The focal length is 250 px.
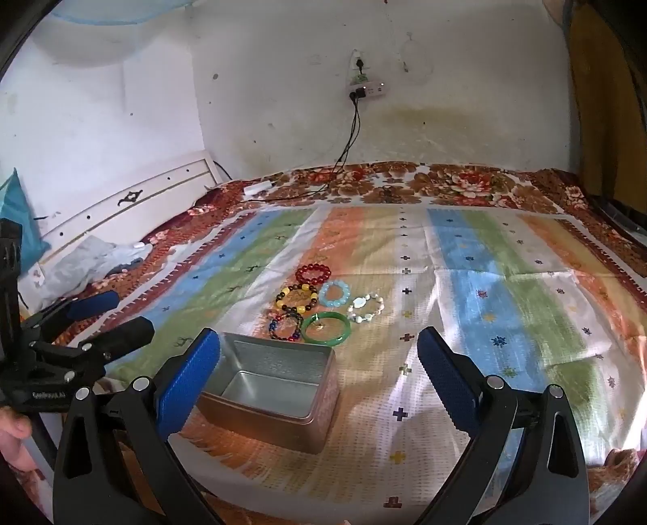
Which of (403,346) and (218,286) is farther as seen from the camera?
(218,286)

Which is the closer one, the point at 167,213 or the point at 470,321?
the point at 470,321

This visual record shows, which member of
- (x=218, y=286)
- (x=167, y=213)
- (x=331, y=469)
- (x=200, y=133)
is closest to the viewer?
(x=331, y=469)

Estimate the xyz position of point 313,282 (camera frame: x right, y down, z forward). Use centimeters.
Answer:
(-1.7, 3.4, 47.3)

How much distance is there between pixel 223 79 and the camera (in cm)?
104.2

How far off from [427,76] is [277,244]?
99.6 cm

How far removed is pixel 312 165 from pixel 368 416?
1186 mm

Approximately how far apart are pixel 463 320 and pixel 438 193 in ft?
2.245

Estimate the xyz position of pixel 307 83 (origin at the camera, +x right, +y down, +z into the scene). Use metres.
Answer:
(-0.070, -0.878, 0.973)

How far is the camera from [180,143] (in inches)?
43.51

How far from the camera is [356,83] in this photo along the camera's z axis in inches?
35.27

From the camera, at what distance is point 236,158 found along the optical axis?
1.289 metres

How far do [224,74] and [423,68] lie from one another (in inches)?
41.78

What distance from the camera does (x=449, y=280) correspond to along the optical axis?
1.330 ft

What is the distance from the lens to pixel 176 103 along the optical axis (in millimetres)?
1012

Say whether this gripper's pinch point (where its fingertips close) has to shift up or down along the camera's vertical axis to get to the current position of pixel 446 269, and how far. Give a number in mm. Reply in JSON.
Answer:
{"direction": "up", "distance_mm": 27}

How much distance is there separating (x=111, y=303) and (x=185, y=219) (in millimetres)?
926

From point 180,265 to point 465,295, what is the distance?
2.239 ft

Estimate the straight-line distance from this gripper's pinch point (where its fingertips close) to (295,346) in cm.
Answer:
13.5

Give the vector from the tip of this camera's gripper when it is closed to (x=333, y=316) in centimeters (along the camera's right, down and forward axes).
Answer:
(1.7, 4.3, 25.3)

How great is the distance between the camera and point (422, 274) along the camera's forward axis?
438mm

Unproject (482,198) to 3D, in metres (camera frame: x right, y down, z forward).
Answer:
(0.611, -0.252, 0.785)

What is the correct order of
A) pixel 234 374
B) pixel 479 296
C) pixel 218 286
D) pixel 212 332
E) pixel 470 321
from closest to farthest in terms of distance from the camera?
pixel 212 332
pixel 234 374
pixel 470 321
pixel 479 296
pixel 218 286

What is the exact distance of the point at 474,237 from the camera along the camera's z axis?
545mm

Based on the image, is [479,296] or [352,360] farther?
[479,296]

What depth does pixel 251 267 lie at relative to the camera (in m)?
0.556

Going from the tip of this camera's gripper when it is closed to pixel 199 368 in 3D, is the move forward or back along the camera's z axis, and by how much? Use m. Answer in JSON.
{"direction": "back", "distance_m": 0.043}
